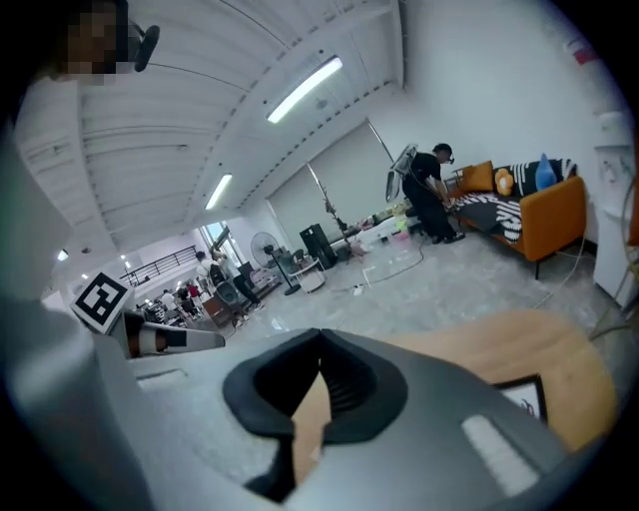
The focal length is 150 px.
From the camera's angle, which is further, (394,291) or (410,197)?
(410,197)

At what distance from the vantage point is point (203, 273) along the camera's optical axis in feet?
8.278

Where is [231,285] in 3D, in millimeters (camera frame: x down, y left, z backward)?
(584, 1671, -2568)

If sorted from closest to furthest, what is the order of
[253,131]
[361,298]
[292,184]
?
[361,298], [253,131], [292,184]

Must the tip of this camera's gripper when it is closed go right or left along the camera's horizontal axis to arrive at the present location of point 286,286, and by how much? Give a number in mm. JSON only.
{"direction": "left", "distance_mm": 884}

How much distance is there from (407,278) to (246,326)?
2.719m

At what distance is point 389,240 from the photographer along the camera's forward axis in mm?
2619

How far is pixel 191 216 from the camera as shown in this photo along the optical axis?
346.9 cm

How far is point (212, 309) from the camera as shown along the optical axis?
3.208 m

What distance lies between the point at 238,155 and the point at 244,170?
636mm

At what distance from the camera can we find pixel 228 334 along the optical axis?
2470 millimetres

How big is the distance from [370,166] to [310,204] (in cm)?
184.8

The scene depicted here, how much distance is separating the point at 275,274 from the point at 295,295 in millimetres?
2054

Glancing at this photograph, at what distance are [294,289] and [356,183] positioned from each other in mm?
2822

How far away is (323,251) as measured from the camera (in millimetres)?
3449

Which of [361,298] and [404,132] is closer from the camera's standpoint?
[361,298]

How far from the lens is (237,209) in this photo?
16.219 feet

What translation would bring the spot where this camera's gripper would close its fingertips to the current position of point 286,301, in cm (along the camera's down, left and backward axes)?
(83.7, 64.0, -264.0)

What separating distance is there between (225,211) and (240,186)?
1.401 metres

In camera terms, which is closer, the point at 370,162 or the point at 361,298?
the point at 361,298

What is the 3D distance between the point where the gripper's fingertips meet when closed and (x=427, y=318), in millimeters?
1149

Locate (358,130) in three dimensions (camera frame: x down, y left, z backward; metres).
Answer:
(-2.844, -0.879, -2.820)

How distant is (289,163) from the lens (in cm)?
371.2

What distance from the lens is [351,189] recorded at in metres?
3.391

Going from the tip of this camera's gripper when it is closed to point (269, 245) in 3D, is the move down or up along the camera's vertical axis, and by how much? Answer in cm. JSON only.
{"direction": "up", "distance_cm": 26.0}

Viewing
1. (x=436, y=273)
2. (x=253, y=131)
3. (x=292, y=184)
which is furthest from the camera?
(x=292, y=184)

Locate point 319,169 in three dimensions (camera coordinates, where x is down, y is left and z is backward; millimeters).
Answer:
(-2184, 9, -3550)
